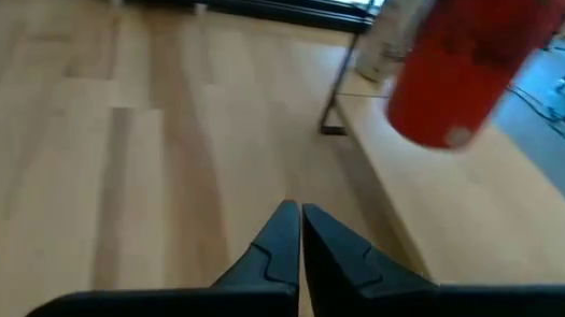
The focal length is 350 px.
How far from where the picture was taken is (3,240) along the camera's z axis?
0.209 m

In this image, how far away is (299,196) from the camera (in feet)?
0.992

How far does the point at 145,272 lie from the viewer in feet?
0.725

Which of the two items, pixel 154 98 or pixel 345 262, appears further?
pixel 154 98

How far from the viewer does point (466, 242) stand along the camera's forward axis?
0.257m

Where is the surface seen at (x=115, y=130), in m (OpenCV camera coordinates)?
(-0.143, -0.024, 0.294)

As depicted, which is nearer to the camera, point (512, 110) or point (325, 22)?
point (325, 22)

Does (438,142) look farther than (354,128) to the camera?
No

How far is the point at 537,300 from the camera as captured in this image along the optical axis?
36mm

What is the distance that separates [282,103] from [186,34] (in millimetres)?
159

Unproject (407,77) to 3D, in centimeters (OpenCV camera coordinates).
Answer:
(7.9, -5.1, 22.1)

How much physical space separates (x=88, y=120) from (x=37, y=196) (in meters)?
0.082

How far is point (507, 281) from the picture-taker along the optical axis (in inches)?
9.52

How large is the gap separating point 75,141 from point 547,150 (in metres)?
2.814

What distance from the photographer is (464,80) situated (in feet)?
0.652

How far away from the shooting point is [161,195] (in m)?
0.264

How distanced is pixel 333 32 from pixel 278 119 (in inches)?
10.46

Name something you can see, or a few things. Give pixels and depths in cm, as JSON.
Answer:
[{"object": "red can", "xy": [478, 42], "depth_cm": 18.6}]
